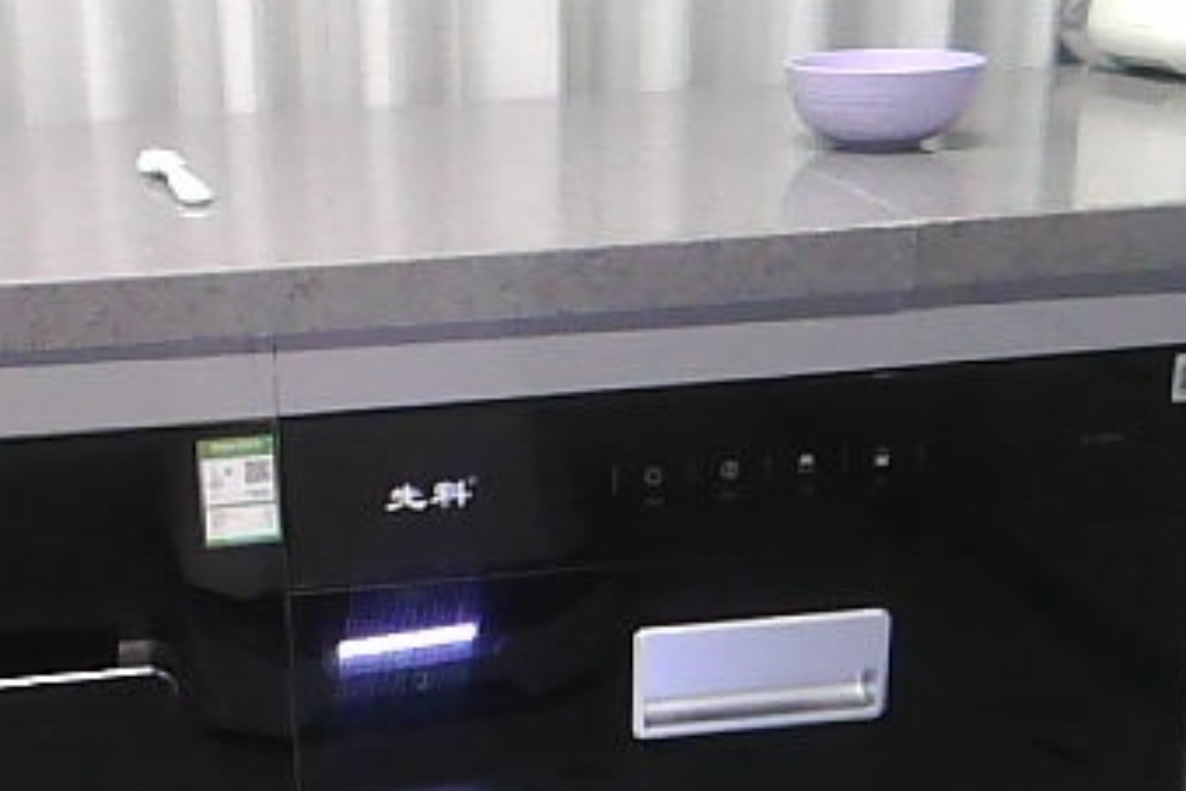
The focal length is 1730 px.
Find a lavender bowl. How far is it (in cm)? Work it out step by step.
Position in the image: (862, 96)
Edge pixels: (792, 99), (967, 99)
Size in pixels = 967 - 792 = 175 px
True size ≈ 11.4 cm
Distance from the camera = focal length · true size / size in pixels = 1730 · 11.4 / 175 = 112.7 cm
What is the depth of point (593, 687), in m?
1.075
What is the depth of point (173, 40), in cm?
154.7
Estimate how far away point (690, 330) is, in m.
0.994
